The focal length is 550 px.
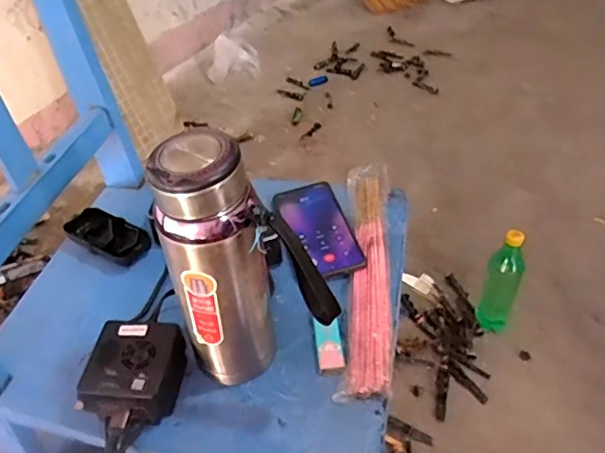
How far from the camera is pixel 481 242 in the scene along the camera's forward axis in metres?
1.175

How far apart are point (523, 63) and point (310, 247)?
98.8 centimetres

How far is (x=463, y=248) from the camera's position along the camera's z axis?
46.43 inches

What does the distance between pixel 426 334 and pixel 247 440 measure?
615mm

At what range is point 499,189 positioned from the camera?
1.229m

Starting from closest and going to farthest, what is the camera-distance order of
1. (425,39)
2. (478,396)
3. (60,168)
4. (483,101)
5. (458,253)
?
1. (60,168)
2. (478,396)
3. (458,253)
4. (483,101)
5. (425,39)

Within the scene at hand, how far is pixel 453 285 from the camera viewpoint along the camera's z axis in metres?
1.092

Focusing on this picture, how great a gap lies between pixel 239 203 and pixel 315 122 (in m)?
1.103

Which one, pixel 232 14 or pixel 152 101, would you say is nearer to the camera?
pixel 152 101

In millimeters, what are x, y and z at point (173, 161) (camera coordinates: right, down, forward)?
(-89, -45, 375)

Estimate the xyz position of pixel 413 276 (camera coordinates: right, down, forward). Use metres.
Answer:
(0.226, 0.101, 1.120)

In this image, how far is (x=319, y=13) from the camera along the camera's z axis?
182.8cm

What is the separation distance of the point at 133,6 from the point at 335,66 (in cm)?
59.9

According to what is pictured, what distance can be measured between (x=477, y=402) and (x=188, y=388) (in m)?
0.595

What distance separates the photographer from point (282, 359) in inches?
21.06

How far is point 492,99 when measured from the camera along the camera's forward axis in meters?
1.364

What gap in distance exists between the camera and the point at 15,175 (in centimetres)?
52.6

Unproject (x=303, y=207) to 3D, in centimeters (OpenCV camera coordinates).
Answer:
(0.1, -2.3, 67.6)

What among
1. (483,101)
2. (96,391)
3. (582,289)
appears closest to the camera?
(96,391)

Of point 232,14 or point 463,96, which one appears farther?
point 232,14

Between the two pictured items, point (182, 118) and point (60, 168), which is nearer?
point (60, 168)

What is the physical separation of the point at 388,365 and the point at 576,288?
70.9 centimetres

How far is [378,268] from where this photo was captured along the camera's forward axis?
59.8 cm
